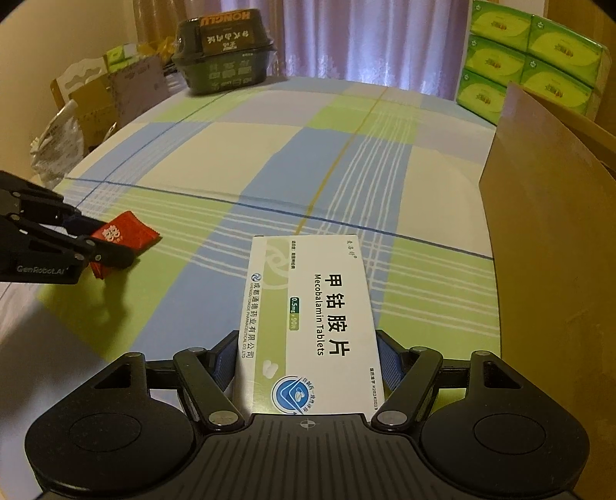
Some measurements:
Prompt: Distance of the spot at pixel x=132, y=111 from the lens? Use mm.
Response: That's 884 mm.

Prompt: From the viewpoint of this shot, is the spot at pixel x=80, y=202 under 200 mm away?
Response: no

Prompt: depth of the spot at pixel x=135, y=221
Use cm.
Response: Roughly 21.6 cm from the viewpoint.

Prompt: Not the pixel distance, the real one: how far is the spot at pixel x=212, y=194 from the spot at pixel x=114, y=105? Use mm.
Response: They're about 975 mm apart.

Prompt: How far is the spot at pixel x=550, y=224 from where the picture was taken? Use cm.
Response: It's about 11.5 cm away.

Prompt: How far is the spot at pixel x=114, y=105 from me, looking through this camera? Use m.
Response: The spot at pixel x=114, y=105 sits about 0.784 m away.

